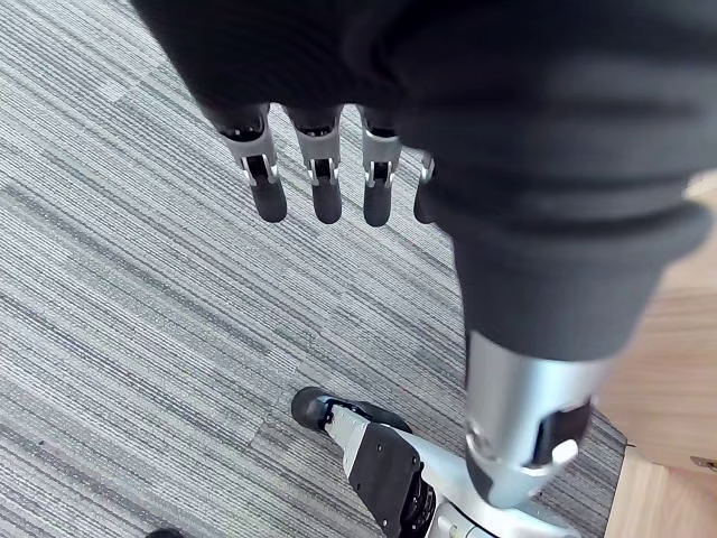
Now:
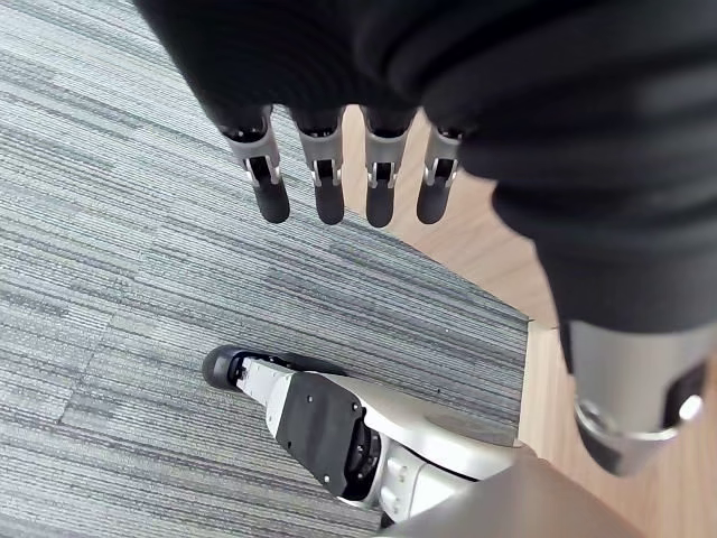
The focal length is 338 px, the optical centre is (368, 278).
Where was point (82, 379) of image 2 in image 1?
[271, 411]
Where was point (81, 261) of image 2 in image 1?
[285, 310]
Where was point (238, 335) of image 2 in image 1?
[387, 401]
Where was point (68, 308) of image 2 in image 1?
[271, 348]
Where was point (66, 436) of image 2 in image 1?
[252, 458]
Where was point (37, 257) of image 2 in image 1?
[254, 300]
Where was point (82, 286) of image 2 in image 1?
[282, 331]
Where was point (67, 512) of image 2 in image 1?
[241, 526]
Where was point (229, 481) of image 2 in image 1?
[363, 530]
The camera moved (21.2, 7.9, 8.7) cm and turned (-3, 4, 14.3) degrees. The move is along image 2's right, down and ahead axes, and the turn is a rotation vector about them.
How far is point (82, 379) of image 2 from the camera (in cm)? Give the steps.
Same point in image 1: (271, 411)
Lens distortion: small
Corrected for the turn = (271, 411) rotated by (3, -4, -14.3) degrees = (281, 416)
Disparity in x = 281 − 82 = 199 px
Pixels from centre = 281 − 368 = -87 px
Depth = (focal length × move right − pixels from centre × move ahead) ÷ disparity = (338 × 21.2 − (-87) × 8.7) ÷ 199 = (7165.6 − (-756.9)) ÷ 199 = 7922.5 ÷ 199 = 39.8 cm
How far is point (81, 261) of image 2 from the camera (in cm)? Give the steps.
Same point in image 1: (285, 310)
Lens distortion: small
Corrected for the turn = (285, 310) rotated by (3, -4, -14.3) degrees = (269, 316)
Disparity in x = 269 − 81 = 188 px
Pixels from centre = 269 − 368 = -99 px
Depth = (focal length × move right − pixels from centre × move ahead) ÷ disparity = (338 × 21.2 − (-99) × 8.7) ÷ 188 = (7165.6 − (-861.3)) ÷ 188 = 8026.9 ÷ 188 = 42.7 cm
